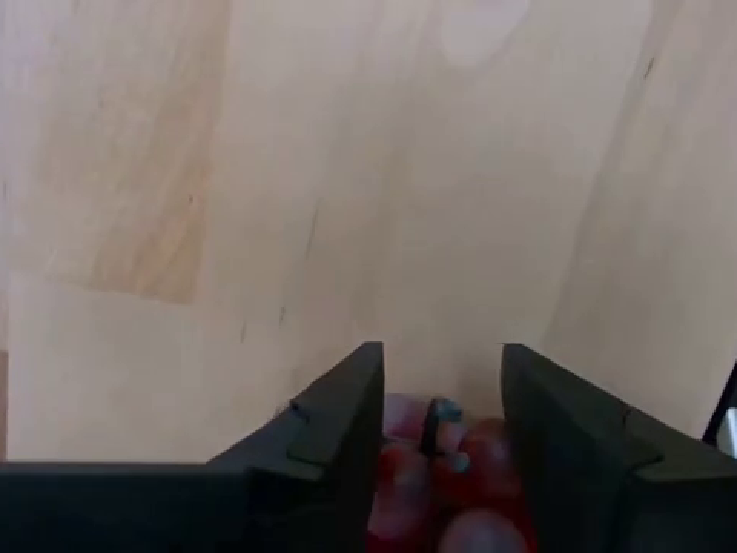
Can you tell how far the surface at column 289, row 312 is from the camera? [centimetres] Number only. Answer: 13.2
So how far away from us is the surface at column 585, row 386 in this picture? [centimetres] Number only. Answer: 7.9
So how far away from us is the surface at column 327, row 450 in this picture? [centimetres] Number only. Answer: 6.2
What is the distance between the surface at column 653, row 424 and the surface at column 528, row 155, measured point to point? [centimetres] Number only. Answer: 7.4
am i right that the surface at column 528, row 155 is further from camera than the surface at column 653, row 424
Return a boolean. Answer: True
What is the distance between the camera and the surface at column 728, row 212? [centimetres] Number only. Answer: 12.2
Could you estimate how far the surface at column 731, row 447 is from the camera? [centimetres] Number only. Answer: 13.2
